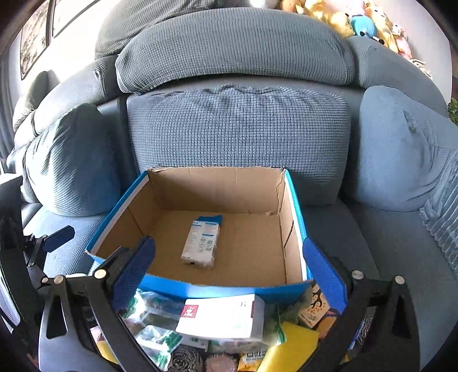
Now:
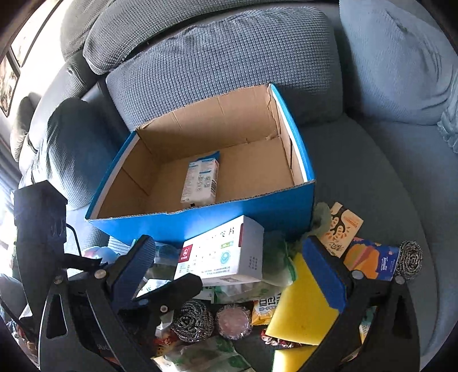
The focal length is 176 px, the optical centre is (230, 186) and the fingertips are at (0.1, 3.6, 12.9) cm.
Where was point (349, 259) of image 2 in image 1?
[321, 326]
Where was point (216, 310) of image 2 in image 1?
[206, 356]
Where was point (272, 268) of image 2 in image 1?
[266, 332]
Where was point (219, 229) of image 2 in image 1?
[229, 300]
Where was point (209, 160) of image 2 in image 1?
[213, 224]
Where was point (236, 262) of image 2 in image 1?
[248, 329]
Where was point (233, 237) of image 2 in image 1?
[244, 310]
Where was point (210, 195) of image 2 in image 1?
[211, 259]
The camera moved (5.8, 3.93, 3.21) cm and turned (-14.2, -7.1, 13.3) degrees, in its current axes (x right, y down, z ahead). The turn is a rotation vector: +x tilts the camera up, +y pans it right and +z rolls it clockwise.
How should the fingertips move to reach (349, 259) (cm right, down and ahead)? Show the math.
Same point in image 1: (321, 326)
Lens distortion: too large to triangulate
Depth ≈ 16.2 cm
Right of the camera ≈ 14.3 cm
Down from the camera ≈ 8.7 cm
Offset = (right, down, depth) − fingertips = (14.3, 8.7, 16.2) − (0.1, 3.6, 12.9) = (14.2, 5.1, 3.3) cm
If I closed now, would that point be between the fingertips? no
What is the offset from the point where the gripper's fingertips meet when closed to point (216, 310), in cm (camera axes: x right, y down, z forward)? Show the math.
Same point in image 1: (206, 356)
Lens distortion: too large to triangulate
Depth ≈ 18.0 cm
Right of the camera ≈ -1.7 cm
Down from the camera ≈ 15.6 cm
Offset = (right, down, depth) − fingertips = (-1.7, 15.6, 18.0) − (0.1, 3.6, 12.9) = (-1.8, 12.0, 5.1) cm
If I closed now, would that point be between the fingertips? no
